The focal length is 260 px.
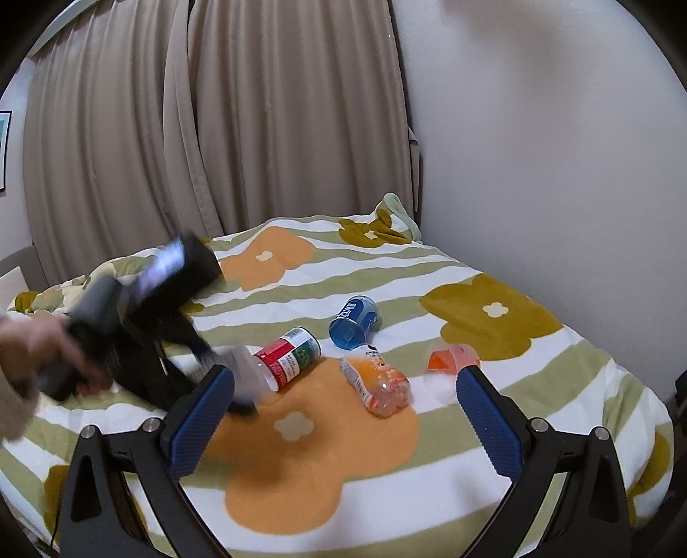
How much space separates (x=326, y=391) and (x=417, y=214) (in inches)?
38.79

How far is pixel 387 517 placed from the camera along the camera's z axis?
0.17m

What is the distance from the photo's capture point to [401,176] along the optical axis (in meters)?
1.03

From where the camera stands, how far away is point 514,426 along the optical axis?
0.214 ft

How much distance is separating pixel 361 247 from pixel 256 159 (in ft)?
1.94

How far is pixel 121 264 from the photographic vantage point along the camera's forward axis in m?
0.62

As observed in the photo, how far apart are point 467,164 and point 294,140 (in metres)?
0.66

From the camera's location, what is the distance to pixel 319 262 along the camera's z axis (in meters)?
0.67

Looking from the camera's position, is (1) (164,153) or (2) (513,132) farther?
(1) (164,153)

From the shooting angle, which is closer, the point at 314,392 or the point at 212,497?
the point at 212,497

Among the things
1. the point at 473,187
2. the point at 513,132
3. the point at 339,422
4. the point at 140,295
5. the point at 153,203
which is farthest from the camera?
the point at 153,203

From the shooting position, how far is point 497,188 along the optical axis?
2.023ft

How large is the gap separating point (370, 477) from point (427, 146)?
3.476 ft

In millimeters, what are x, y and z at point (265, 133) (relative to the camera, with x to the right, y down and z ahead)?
(-321, -651, 906)

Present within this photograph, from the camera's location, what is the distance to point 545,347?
31.9cm

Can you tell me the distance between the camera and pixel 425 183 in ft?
3.26

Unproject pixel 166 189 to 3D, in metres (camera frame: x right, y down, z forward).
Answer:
(-0.739, -0.428, 0.863)

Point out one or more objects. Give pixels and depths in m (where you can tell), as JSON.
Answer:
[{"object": "cup", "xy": [247, 374], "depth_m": 0.204}, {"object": "pale wall", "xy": [558, 129]}, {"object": "quilt", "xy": [430, 266], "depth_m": 0.621}]
